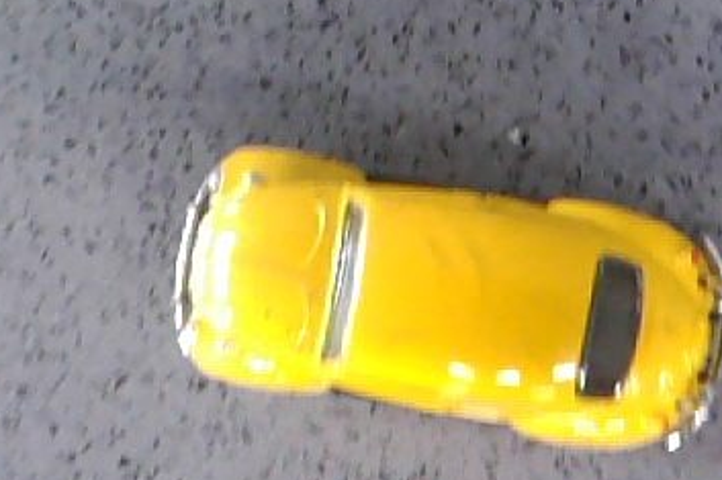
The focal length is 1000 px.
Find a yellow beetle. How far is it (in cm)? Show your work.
Position in the image: (565, 317)
Endpoints: (432, 411), (469, 192)
Span in pixels = √((469 - 432)² + (411 - 192)²) = 222 px
Real span ≈ 4.3 cm
Distance from the camera = focal length × real span / span in pixels = 1000 × 4.3 / 222 = 19.4 cm
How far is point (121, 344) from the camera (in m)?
0.23
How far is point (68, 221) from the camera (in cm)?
23.1
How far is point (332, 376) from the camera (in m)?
0.20
